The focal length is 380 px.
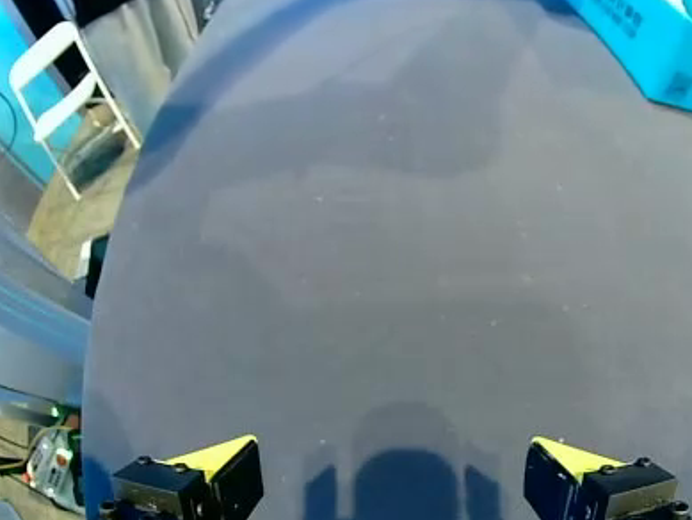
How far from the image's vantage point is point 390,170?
0.322 meters

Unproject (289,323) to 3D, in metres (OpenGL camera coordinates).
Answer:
(-0.042, -0.046, -0.271)

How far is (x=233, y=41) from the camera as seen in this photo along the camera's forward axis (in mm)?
502

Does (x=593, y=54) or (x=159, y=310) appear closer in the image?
(x=159, y=310)

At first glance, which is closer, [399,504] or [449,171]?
[399,504]

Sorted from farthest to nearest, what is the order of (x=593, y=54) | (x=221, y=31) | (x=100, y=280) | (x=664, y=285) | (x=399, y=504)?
(x=221, y=31) > (x=593, y=54) > (x=100, y=280) > (x=664, y=285) > (x=399, y=504)

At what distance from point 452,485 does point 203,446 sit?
0.180m

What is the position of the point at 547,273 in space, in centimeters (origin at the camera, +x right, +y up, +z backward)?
(15.2, -0.7, -25.6)

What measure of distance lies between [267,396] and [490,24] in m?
0.540

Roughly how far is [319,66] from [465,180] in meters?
0.246

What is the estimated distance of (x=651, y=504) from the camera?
4.9cm

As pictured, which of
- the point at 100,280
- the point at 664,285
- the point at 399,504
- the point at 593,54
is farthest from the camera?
the point at 593,54

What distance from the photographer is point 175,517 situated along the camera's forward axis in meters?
0.063

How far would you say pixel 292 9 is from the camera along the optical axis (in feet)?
1.732

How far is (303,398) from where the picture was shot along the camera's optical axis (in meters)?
0.244

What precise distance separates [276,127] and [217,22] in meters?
0.395

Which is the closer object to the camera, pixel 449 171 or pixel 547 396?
pixel 547 396

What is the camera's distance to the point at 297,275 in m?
0.289

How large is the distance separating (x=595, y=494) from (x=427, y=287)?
21.2 centimetres

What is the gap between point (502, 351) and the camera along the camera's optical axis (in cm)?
23.5

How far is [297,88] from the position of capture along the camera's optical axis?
0.403 meters

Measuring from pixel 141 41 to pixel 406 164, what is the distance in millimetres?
1070

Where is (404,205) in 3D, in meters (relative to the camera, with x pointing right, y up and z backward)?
(0.047, 0.045, -0.303)
